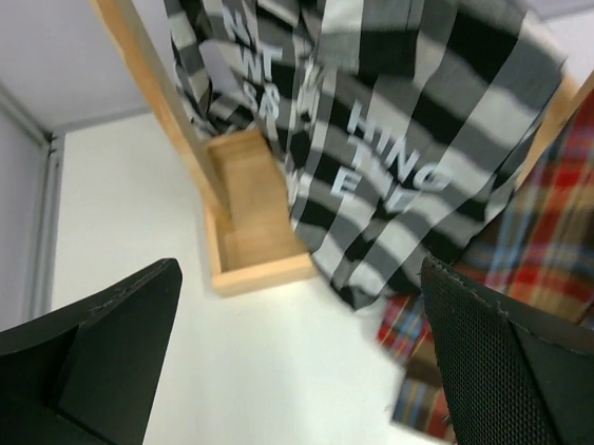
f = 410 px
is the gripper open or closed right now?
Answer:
Open, jaws apart
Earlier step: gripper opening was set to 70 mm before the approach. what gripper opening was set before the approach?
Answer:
70 mm
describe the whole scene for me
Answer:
A light wooden rack stands on a white surface with cloth draped from it. One piece is black and white with white lettering, and another on the right is a red, dark and tan plaid. Two black gripper fingers come in from the lower left and lower right.
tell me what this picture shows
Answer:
Patterned fabric items hang on a light wooden rack standing on a white surface, with two black gripper fingers in the foreground.
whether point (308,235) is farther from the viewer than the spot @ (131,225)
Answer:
No
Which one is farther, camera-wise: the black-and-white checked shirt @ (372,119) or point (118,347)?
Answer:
The black-and-white checked shirt @ (372,119)
